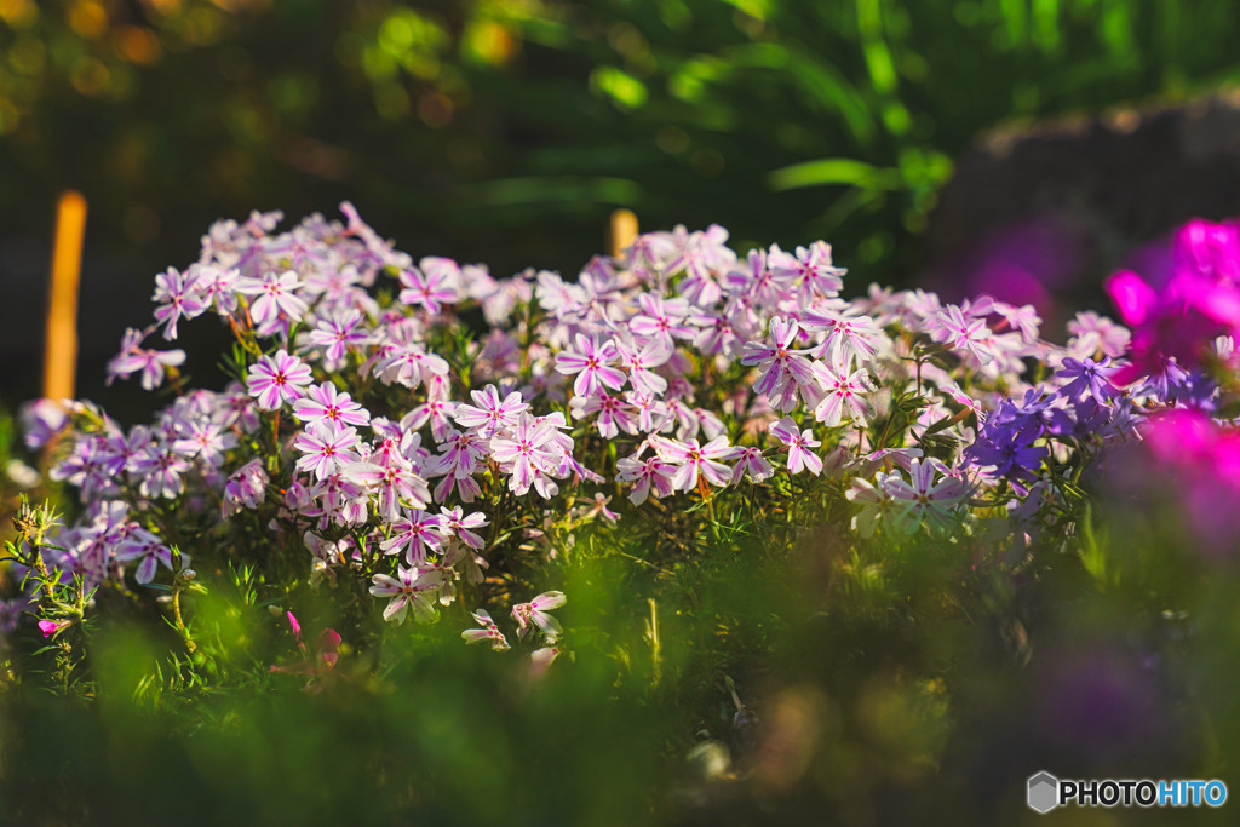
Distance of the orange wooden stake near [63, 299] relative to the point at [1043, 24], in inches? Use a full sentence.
The Euclidean distance from the point at [1043, 24] to the orange wooden stake near [63, 299] measures 21.5 inches.

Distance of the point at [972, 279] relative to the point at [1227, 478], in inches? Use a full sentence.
The Euclidean distance from the point at [1227, 478] to the point at [972, 279] measures 15.7 inches.

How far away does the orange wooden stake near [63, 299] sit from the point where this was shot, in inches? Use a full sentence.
The camera sees the orange wooden stake near [63, 299] at a depth of 23.2 inches.

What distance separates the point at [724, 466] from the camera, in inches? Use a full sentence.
By my estimate, the point at [724, 466] is 13.3 inches from the camera.

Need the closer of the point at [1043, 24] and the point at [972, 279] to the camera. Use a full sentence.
Of the two, the point at [1043, 24] and the point at [972, 279], the one nearest the camera is the point at [972, 279].

